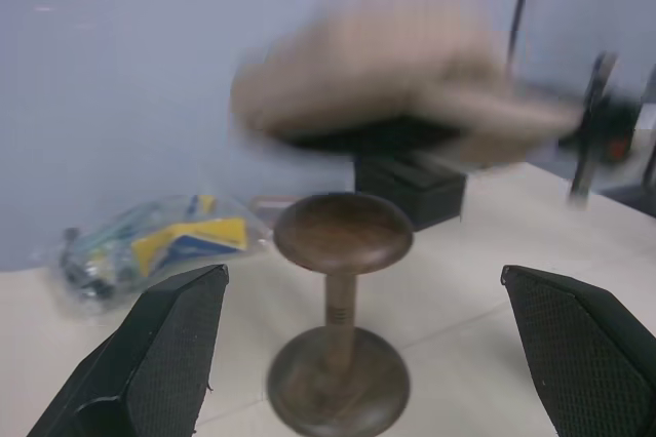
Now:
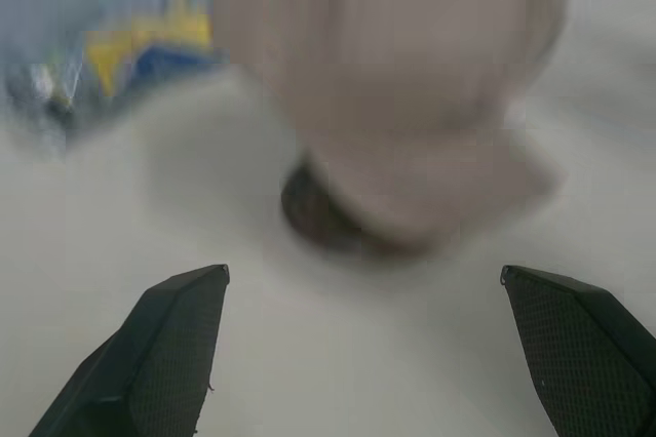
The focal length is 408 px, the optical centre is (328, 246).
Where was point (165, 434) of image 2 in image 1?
on the gripper
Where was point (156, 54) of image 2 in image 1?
[185, 244]
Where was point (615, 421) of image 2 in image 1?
on the gripper
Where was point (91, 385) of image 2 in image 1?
on the gripper
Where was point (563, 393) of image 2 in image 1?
on the gripper
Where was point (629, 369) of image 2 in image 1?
on the gripper
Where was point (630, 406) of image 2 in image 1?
on the gripper
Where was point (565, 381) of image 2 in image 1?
on the gripper
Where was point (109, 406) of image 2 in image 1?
on the gripper
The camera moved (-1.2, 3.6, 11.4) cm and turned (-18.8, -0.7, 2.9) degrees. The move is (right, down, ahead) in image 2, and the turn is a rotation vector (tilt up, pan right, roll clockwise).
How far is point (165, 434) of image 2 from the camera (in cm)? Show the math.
In image 1: it moves with the camera, so can't triangulate
Depth ~ 6.6 cm
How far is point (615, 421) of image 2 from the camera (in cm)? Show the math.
In image 1: it moves with the camera, so can't triangulate
Depth ~ 6.4 cm
